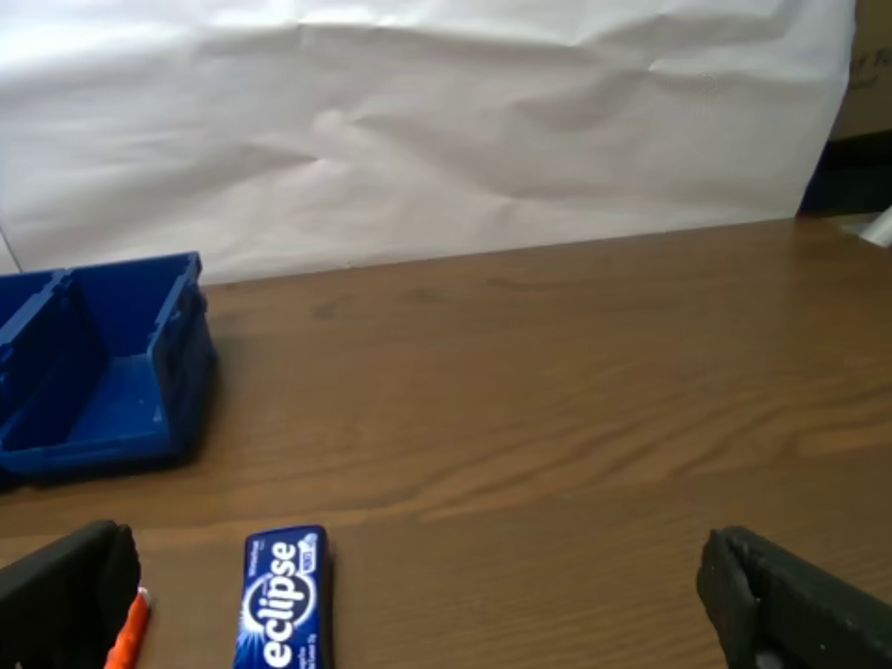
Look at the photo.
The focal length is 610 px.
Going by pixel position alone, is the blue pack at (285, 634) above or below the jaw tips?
Below.
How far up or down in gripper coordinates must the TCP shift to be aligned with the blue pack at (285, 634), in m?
0.150 m down.
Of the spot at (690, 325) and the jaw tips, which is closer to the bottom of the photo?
The jaw tips.
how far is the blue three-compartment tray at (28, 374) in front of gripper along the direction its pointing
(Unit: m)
0.238 m.
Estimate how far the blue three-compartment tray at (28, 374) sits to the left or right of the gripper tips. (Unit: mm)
247 mm left.
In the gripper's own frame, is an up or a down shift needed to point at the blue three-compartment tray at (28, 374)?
Down.
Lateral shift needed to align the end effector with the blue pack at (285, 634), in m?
0.059 m left.
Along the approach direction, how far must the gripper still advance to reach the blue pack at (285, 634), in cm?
8.7 cm.
